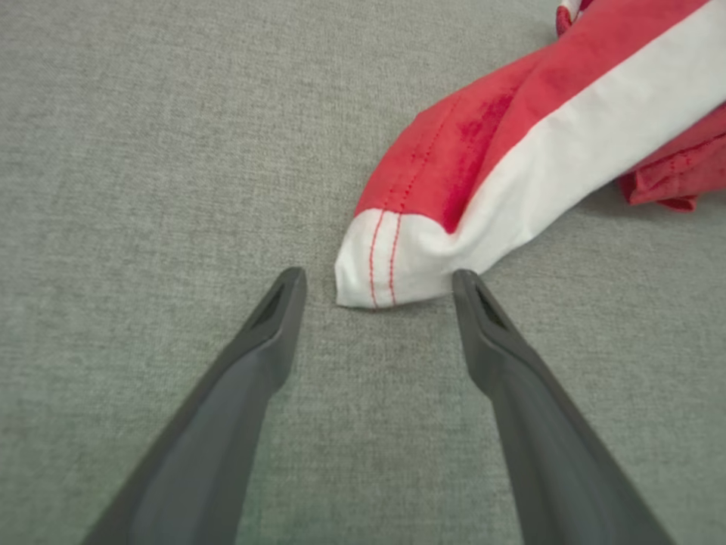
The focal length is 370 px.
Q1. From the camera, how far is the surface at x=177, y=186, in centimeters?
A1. 10.8 centimeters

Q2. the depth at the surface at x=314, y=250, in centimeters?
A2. 11.0 centimeters

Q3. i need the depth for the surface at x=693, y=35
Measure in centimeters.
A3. 10.9 centimeters

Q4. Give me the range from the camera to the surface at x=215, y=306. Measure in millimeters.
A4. 98 millimeters

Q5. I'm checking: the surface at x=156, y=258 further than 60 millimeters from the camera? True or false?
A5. True

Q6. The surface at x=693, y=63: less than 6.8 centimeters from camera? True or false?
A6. False

